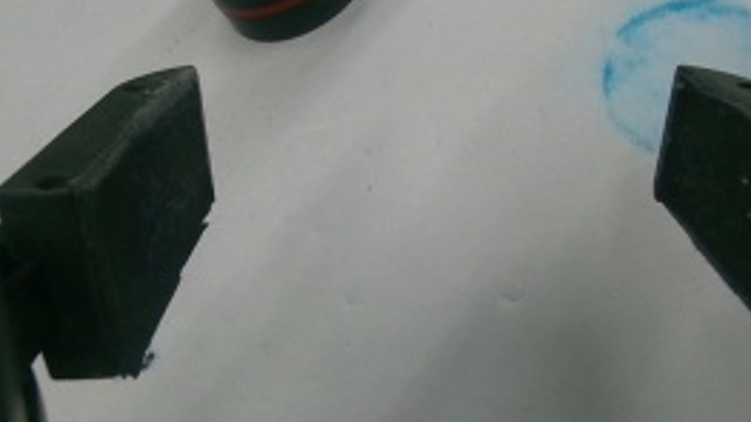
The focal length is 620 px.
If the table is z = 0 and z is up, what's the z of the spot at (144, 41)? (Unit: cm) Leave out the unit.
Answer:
0.0
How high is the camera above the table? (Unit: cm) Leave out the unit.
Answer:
12.4
